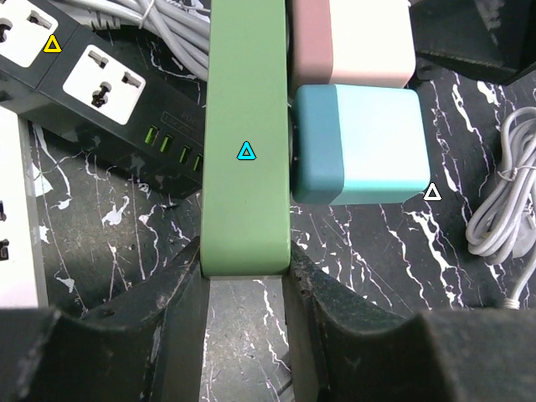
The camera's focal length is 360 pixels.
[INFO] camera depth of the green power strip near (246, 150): 122 mm
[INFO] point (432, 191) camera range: 347 mm
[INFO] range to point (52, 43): 173 mm
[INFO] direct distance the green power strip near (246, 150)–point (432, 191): 277 mm
